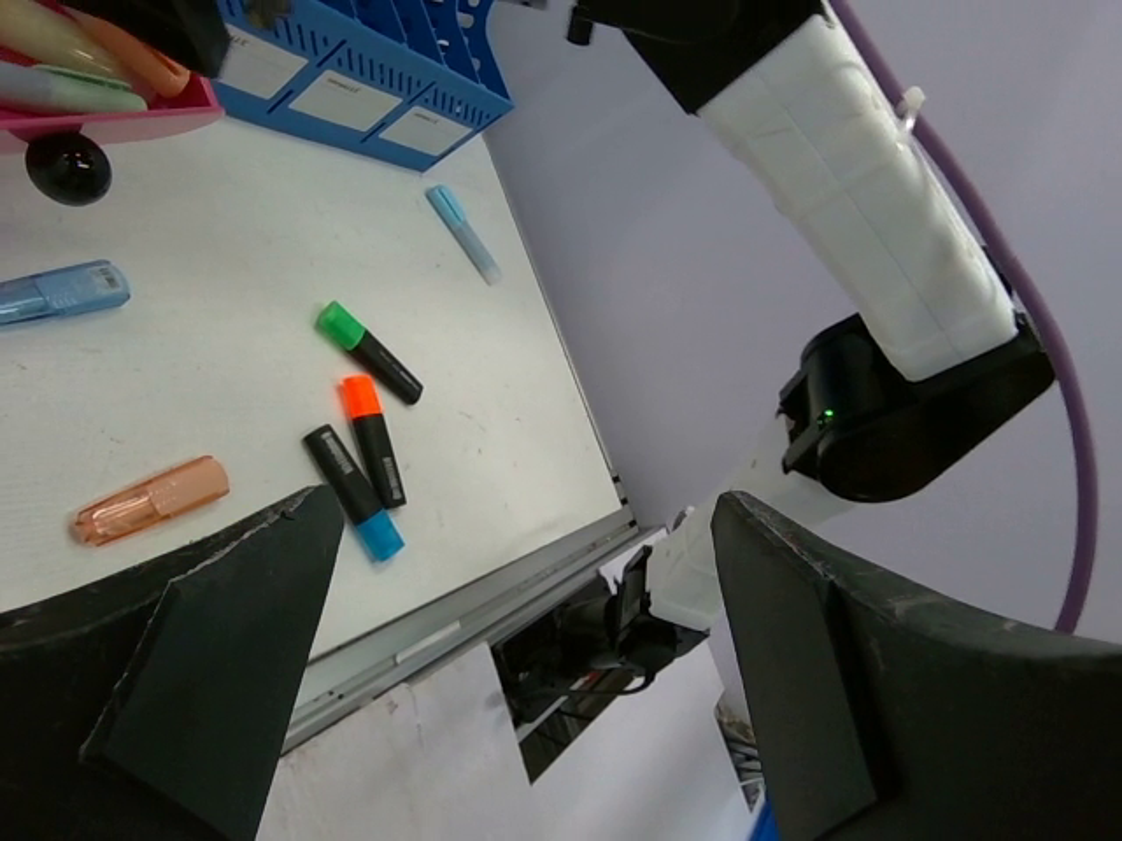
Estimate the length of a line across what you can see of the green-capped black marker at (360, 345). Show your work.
True span ≈ 10.4 cm
Opposite edges: (323, 311), (418, 398)
Apparent span = √((418 − 323)² + (398 − 311)²) = 129 px
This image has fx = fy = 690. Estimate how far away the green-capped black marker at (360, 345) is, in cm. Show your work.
Distance from the camera = focal length × true span / apparent span = 690 × 10.4 / 129 = 55.6 cm
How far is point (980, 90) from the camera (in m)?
0.667
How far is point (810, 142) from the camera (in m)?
0.271
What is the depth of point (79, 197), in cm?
29.2
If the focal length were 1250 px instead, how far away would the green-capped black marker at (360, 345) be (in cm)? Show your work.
Distance from the camera = focal length × true span / apparent span = 1250 × 10.4 / 129 = 100.8 cm
